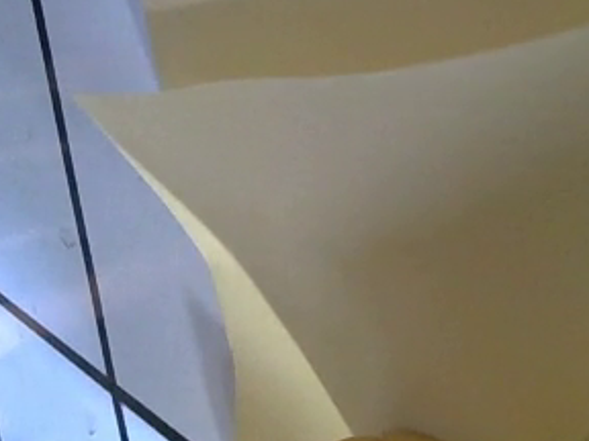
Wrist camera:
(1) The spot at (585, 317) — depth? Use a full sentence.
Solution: The spot at (585, 317) appears at a camera distance of 6.6cm.
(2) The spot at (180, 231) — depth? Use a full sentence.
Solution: The spot at (180, 231) appears at a camera distance of 12.1cm.
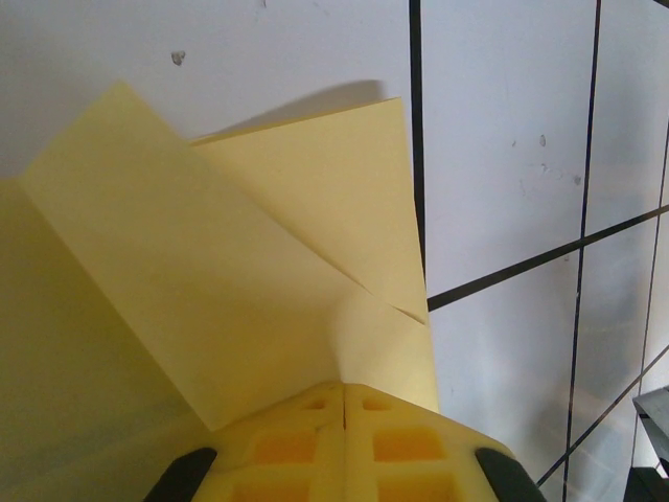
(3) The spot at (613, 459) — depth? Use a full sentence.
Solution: The spot at (613, 459) appears at a camera distance of 23.6cm.
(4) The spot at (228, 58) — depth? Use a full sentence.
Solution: The spot at (228, 58) appears at a camera distance of 6.9cm.
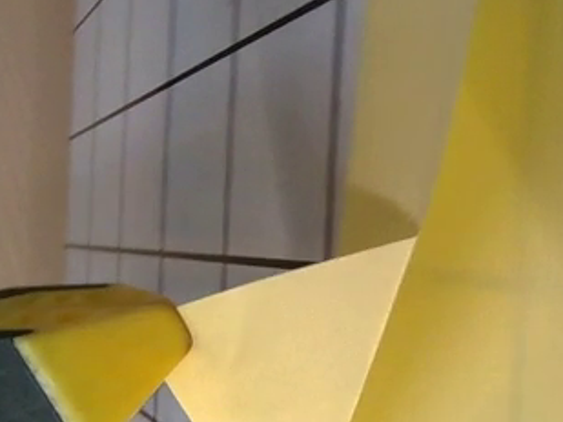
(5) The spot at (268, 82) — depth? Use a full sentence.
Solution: The spot at (268, 82) appears at a camera distance of 31.7cm.
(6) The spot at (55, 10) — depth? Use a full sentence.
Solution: The spot at (55, 10) appears at a camera distance of 79.5cm.
